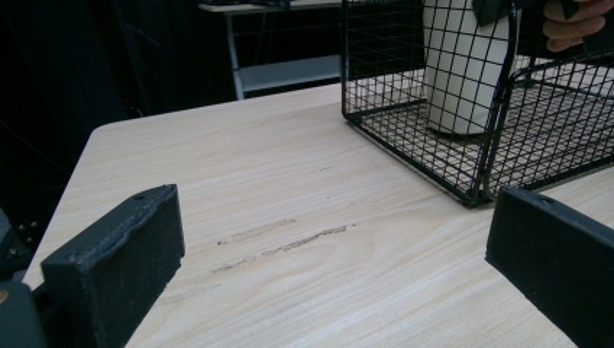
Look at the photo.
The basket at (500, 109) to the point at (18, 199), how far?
~1457 mm.
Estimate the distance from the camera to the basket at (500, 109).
~211 mm.
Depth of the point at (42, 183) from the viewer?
~1226 mm.
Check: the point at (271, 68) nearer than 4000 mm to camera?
Yes.
